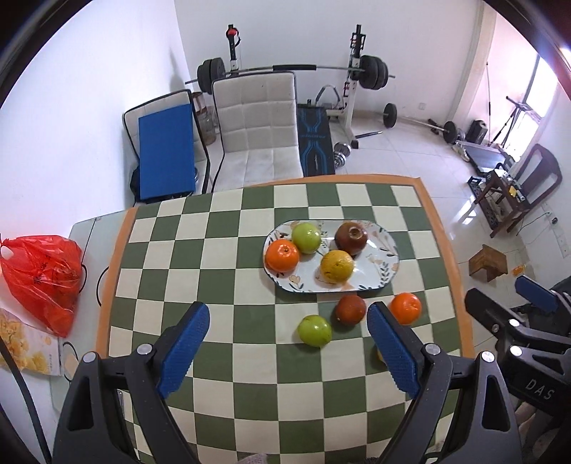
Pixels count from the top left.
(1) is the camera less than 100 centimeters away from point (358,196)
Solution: Yep.
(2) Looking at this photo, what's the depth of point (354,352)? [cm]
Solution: 34.1 centimeters.
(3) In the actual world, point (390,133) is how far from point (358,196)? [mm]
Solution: 1904 millimeters.
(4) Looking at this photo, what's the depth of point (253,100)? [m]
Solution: 0.852 meters.
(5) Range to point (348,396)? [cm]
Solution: 30.1 centimeters.
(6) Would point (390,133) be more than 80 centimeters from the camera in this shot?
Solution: Yep.
